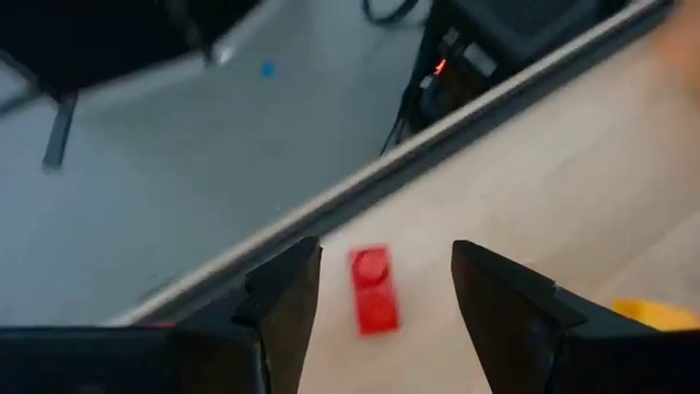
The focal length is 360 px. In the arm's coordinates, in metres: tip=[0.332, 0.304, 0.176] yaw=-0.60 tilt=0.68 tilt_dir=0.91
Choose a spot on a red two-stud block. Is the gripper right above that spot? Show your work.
Red two-stud block: pixel (375, 296)
Going straight down, the gripper lands at: (357, 297)
Error right in the image ≈ 0.013 m
Error up in the image ≈ 0.000 m
Image right, in the arm's axes = (cos(yaw), sin(yaw)) = (cos(-0.60), sin(-0.60)) = (0.825, -0.565)
Image up, in the arm's axes = (-sin(yaw), cos(yaw)) = (0.565, 0.825)
Move = error right * image right + error up * image up = 0.013 * (0.825, -0.565) + 0.000 * (0.565, 0.825) = (0.011, -0.007) m
New position = tip + move = (0.332, 0.304) + (0.011, -0.007) = (0.343, 0.297) m
Distance to move = sqrt(0.011^2 + (-0.007)^2) = 0.013 m
Lined up (within 0.02 m)? 0.013 < 0.02, so yes
